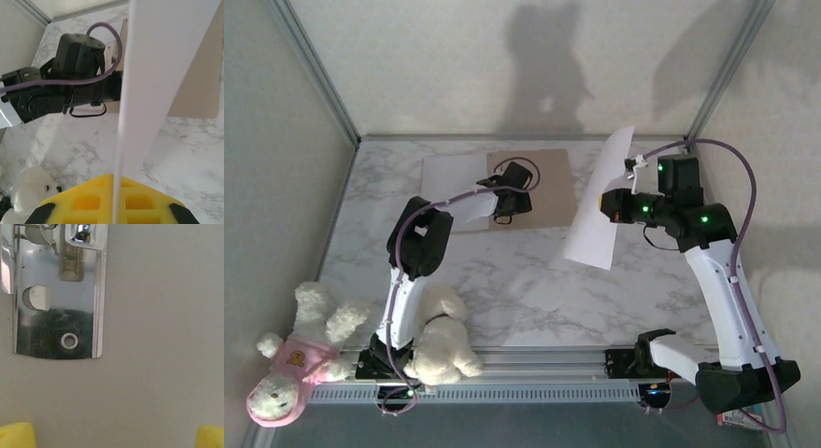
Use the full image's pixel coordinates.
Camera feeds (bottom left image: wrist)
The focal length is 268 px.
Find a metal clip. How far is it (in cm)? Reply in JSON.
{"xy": [60, 281], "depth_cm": 9.3}
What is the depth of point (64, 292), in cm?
9.3
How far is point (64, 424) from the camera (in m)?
0.095
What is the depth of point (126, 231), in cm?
9.8
